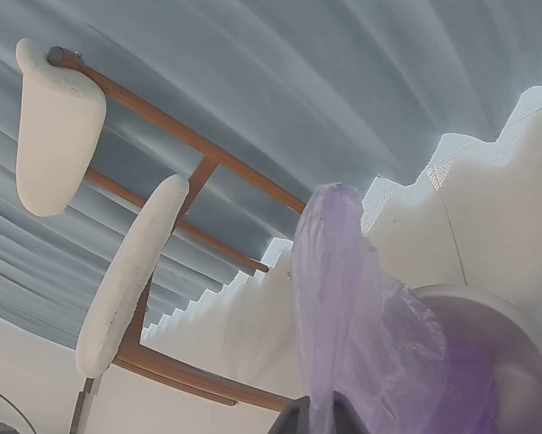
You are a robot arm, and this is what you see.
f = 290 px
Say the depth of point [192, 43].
50.1 cm
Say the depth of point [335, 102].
50.6 cm
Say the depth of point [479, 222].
46.1 cm
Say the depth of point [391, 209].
67.5 cm
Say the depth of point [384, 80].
50.4 cm
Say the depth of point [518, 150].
46.2 cm
